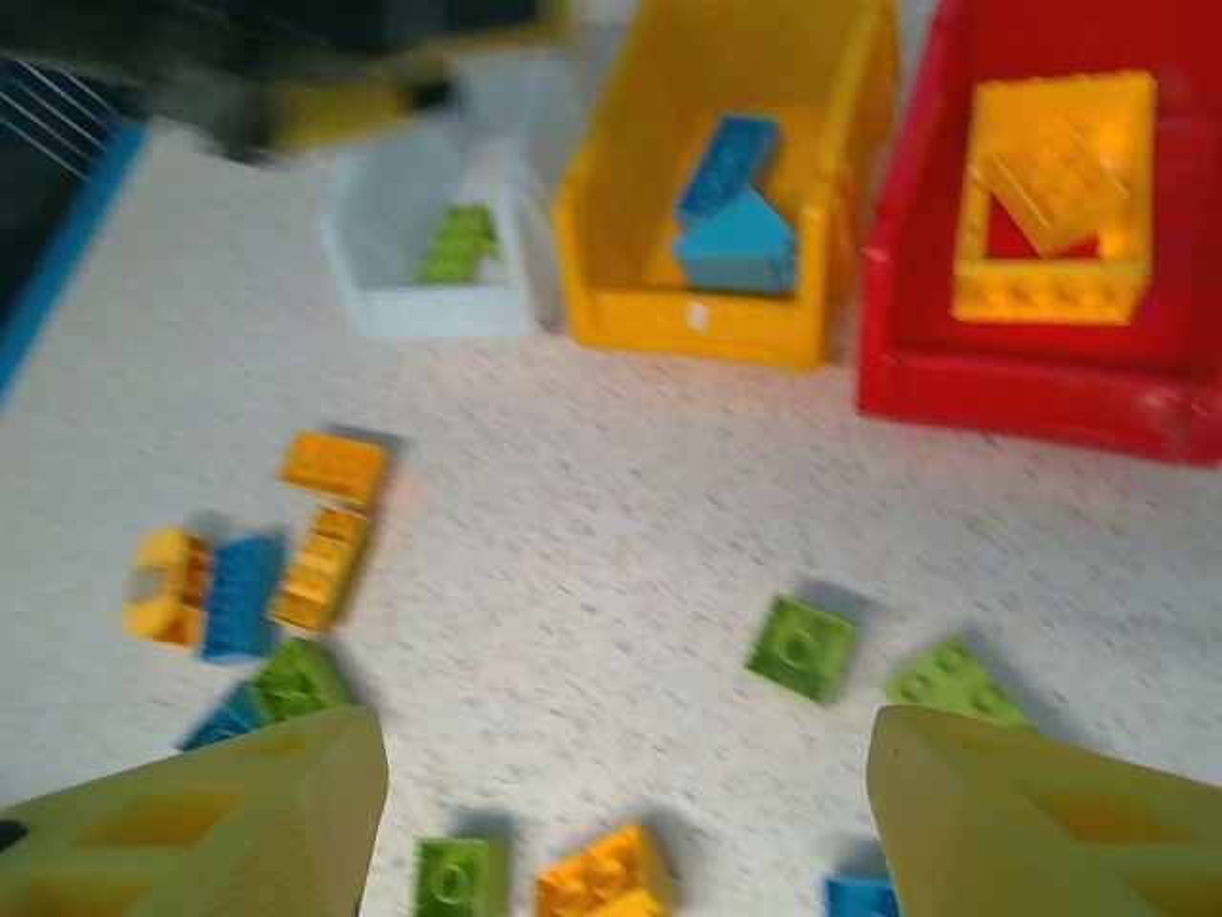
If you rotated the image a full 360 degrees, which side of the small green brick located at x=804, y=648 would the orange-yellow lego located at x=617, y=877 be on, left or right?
left
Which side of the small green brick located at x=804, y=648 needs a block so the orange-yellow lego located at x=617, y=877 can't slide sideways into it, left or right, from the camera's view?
left
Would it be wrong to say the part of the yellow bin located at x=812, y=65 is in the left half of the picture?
yes
